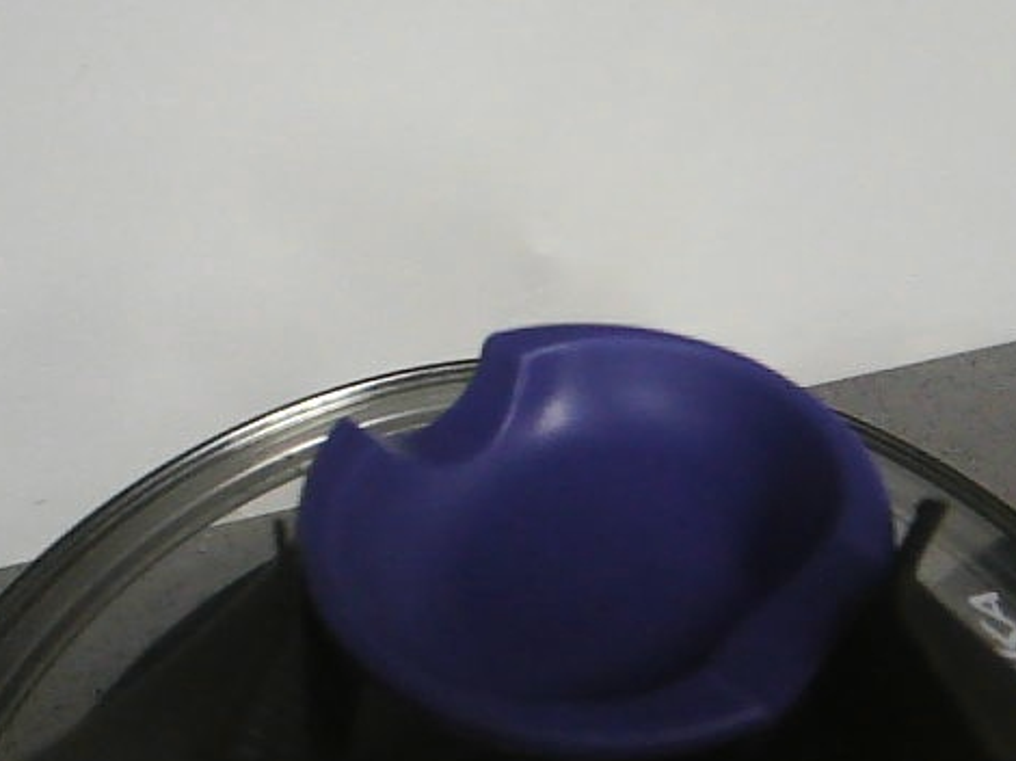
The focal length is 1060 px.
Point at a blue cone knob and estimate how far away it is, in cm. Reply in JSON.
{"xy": [625, 548], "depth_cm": 11.9}
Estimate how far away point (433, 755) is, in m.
0.14
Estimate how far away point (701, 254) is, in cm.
48.2
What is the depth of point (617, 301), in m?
0.47
